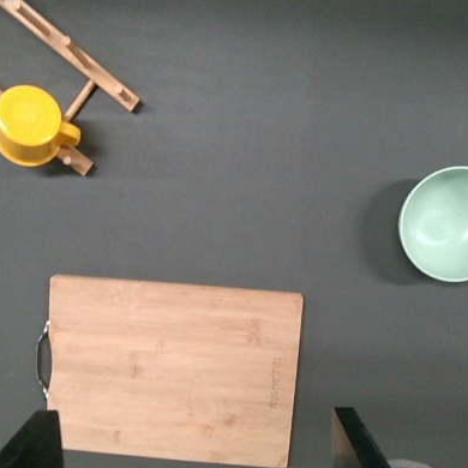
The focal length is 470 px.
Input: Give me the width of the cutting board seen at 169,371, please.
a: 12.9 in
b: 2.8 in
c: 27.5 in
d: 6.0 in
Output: a
